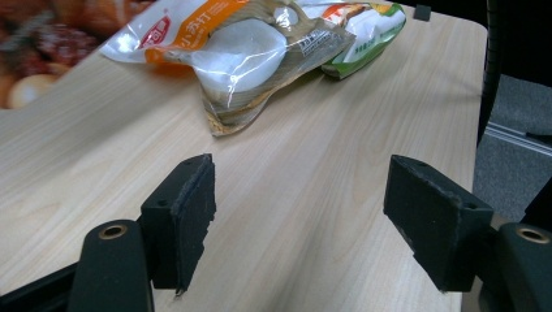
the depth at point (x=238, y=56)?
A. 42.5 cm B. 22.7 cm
B. 22.7 cm
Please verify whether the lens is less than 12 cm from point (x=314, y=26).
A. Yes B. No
B. No
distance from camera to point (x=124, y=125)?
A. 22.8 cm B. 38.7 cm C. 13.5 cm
A. 22.8 cm
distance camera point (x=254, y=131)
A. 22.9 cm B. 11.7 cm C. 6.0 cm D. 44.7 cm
A. 22.9 cm
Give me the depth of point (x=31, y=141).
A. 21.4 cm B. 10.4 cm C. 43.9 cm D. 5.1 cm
A. 21.4 cm
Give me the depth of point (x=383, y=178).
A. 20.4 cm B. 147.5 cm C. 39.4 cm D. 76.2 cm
A. 20.4 cm
